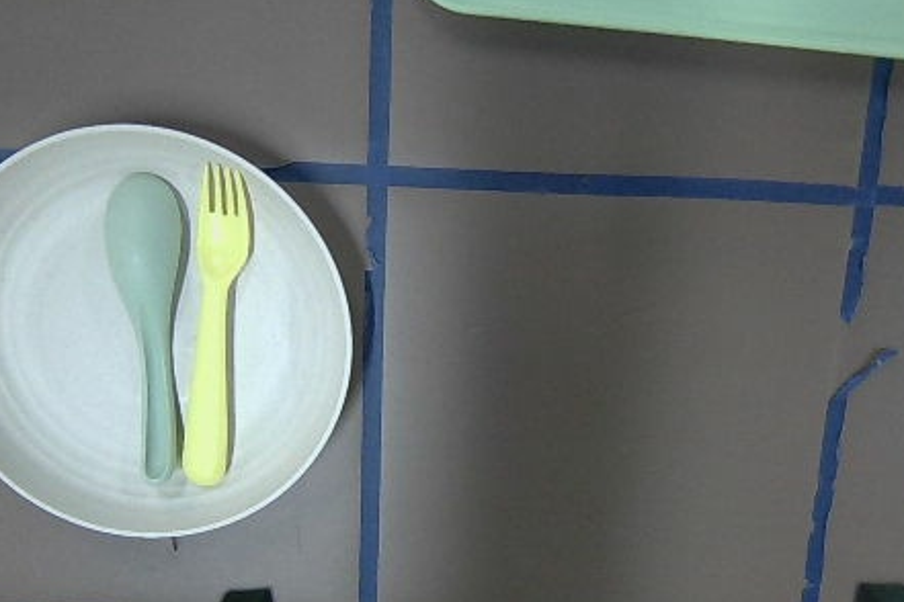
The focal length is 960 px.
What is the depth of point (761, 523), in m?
0.506
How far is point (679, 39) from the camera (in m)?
0.445
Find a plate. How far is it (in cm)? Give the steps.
Location: (31, 338)
Opposite edges: (139, 125), (139, 535)
Apparent span = 535 − 125 = 410 px
True span ≈ 19.6 cm
Distance from the camera = focal length × true span ÷ apparent span = 960 × 19.6 ÷ 410 = 45.9 cm
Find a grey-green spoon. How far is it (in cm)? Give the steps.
Location: (144, 216)
Opposite edges: (145, 173), (145, 471)
Apparent span = 471 − 173 = 298 px
True span ≈ 14.4 cm
Distance from the camera = focal length × true span ÷ apparent span = 960 × 14.4 ÷ 298 = 46.4 cm
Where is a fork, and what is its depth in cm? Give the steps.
Location: (222, 207)
Opposite edges: (208, 484), (229, 168)
Apparent span = √((229 − 208)² + (484 − 168)²) = 317 px
True span ≈ 15.3 cm
Distance from the camera = focal length × true span ÷ apparent span = 960 × 15.3 ÷ 317 = 46.3 cm
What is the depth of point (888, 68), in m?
0.451
